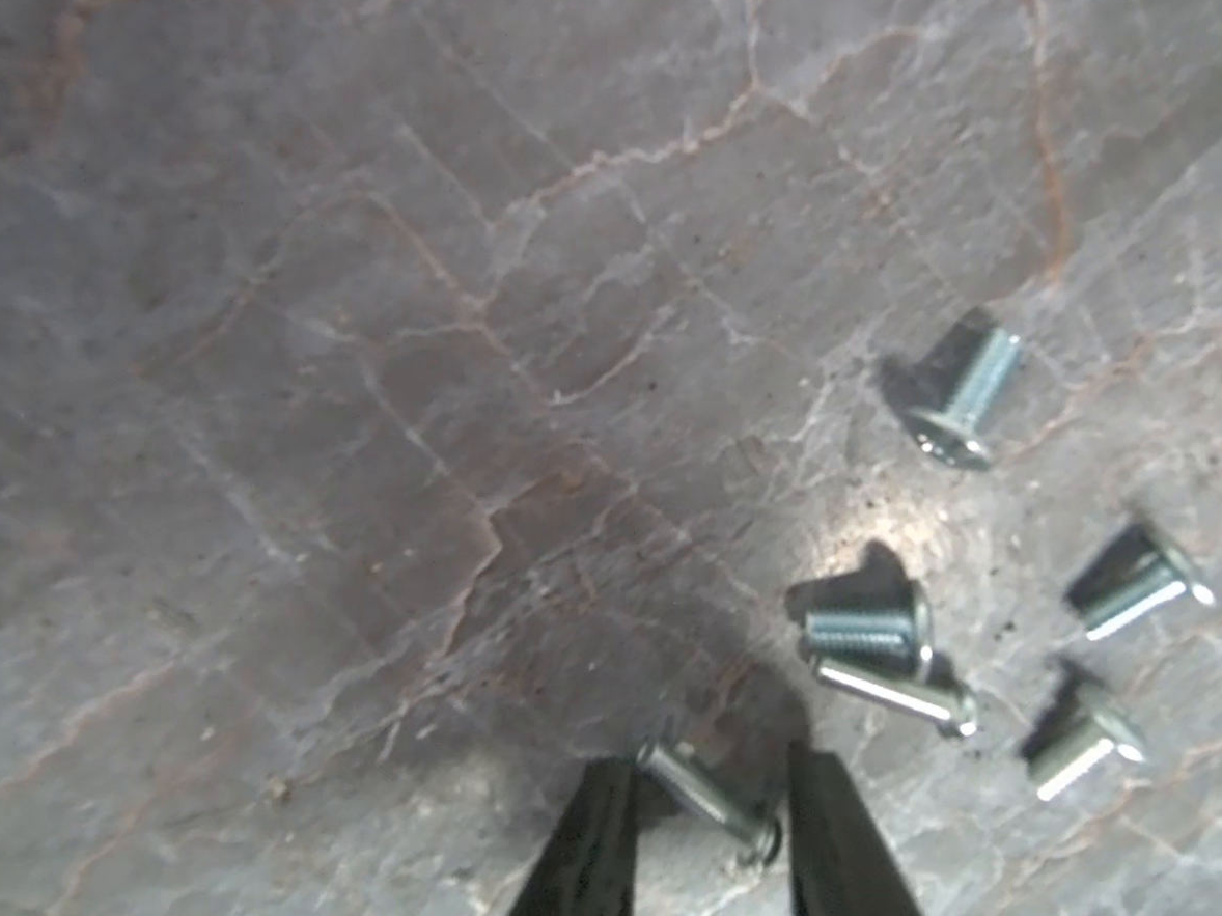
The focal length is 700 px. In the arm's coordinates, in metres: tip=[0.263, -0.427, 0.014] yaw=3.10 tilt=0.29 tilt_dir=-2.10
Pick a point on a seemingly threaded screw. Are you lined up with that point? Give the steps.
Seemingly threaded screw: at (840, 631)
Going straight down, the gripper lands at: (700, 800)
Error right in the image ≈ 0.018 m
Error up in the image ≈ 0.025 m
Image right, in the arm's axes = (cos(yaw), sin(yaw)) = (cos(3.10), sin(3.10)) = (-0.999, 0.042)
Image up, in the arm's axes = (-sin(yaw), cos(yaw)) = (-0.042, -0.999)
Move = error right · image right + error up · image up = 0.018 · (-0.999, 0.042) + 0.025 · (-0.042, -0.999) = (-0.019, -0.024) m
Goal = tip + move = (0.263, -0.427) + (-0.019, -0.024) = (0.244, -0.451) m
Length of the move = √((-0.019)² + (-0.024)²) = 0.031 m
Lined up (within 0.02 m)? 0.031 ≥ 0.02, so no
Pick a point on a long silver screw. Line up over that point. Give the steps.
Long silver screw: at (1103, 734)
Going straight down, the gripper lands at: (700, 800)
Error right in the image ≈ 0.054 m
Error up in the image ≈ 0.010 m
Image right, in the arm's axes = (cos(yaw), sin(yaw)) = (cos(3.10), sin(3.10)) = (-0.999, 0.042)
Image up, in the arm's axes = (-sin(yaw), cos(yaw)) = (-0.042, -0.999)
Move = error right · image right + error up · image up = 0.054 · (-0.999, 0.042) + 0.010 · (-0.042, -0.999) = (-0.054, -0.008) m
Goal = tip + move = (0.263, -0.427) + (-0.054, -0.008) = (0.209, -0.435) m
Length of the move = √((-0.054)² + (-0.008)²) = 0.055 m
Lined up before moving (within 0.02 m)? 0.055 ≥ 0.02, so no
